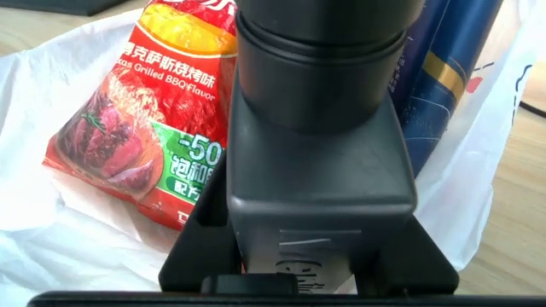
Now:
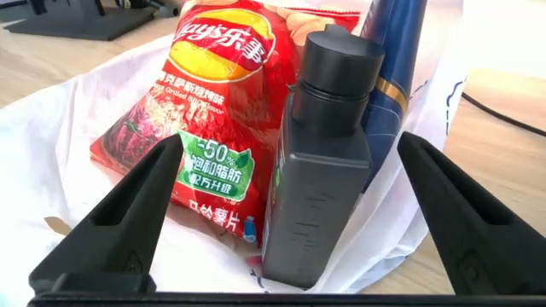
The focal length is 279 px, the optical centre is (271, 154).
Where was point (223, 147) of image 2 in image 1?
[215, 146]
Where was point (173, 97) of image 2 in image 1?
[145, 77]
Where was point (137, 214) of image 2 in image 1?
on the gripper
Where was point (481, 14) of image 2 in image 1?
out of view
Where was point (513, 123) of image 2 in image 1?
out of view
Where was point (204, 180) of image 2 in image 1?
[191, 190]
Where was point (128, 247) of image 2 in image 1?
on the gripper
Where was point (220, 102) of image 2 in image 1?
[210, 84]
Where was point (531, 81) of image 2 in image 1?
out of view
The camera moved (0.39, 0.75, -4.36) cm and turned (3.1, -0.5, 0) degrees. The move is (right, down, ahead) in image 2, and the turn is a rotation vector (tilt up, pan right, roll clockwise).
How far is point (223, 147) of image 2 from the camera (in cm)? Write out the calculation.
Same point in image 1: (215, 146)
Lens distortion: small
With the camera's turn undone = (215, 146) rotated by (-3.1, 0.5, 0) degrees = (218, 161)
Disparity in y = 161 - 147 = 14 px
Pixels from centre = 161 - 154 = 7 px
Depth = (focal length * move down - pixels from centre * move ahead) / disparity = (279 * 0.75 - 7 * (-4.36)) / 14 = (209.25 - (-30.52)) / 14 = 239.77 / 14 = 17.1 cm
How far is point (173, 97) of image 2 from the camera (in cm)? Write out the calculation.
Same point in image 1: (145, 77)
Lens distortion: small
With the camera's turn undone = (145, 77) rotated by (-3.1, 0.5, 0) degrees = (150, 93)
Disparity in x = 150 - 173 = -23 px
Pixels from centre = 150 - 271 = -121 px
Depth = (focal length * move right - pixels from centre * move ahead) / disparity = (279 * 0.39 - (-121) * (-4.36)) / (-23) = (108.81 - 527.56) / (-23) = -418.75 / (-23) = 18.2 cm
